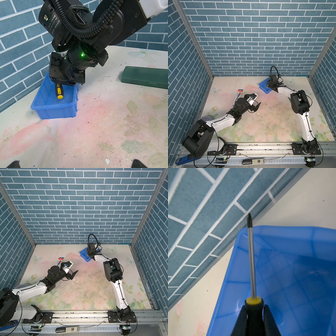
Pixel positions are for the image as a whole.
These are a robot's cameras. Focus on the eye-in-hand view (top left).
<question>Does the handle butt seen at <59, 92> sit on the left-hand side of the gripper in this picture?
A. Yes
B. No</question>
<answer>A</answer>
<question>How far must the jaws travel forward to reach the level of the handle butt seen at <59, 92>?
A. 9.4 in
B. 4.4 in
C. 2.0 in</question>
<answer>A</answer>
